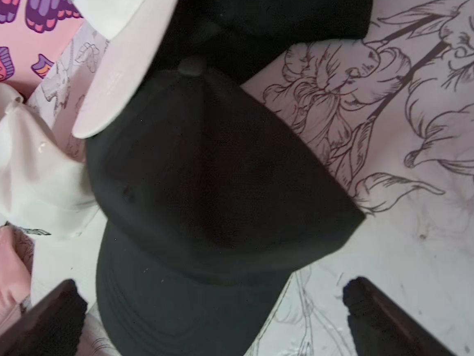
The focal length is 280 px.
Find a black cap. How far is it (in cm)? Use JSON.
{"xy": [223, 203], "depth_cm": 12.5}
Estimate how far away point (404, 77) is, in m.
0.15
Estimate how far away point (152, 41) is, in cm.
15.4
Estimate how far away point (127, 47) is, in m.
0.18
